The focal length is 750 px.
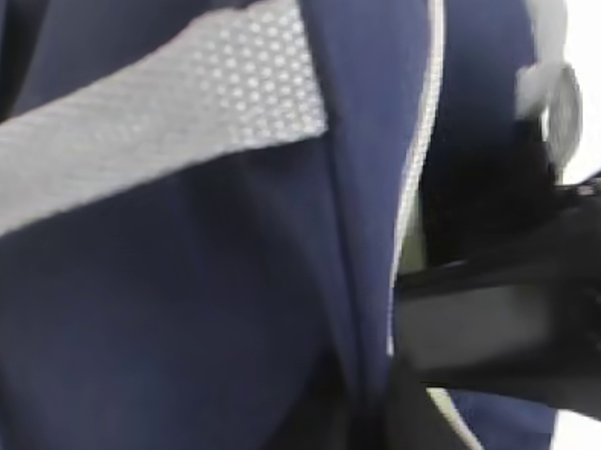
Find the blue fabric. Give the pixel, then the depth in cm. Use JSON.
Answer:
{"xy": [356, 301], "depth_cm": 10.2}

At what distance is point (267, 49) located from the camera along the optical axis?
98 mm

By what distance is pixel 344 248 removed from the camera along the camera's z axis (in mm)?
102

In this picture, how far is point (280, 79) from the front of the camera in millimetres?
99

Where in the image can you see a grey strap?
(96, 126)

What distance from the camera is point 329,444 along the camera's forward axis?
87 mm

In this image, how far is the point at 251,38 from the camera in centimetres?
9.8

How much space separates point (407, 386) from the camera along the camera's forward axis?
0.10 meters

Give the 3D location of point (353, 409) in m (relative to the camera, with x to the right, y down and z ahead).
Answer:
(0.007, 0.024, 0.098)

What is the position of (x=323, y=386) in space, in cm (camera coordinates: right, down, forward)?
(0.3, 2.2, 10.3)

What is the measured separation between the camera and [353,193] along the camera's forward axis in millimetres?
101

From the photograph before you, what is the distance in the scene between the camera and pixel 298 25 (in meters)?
0.10
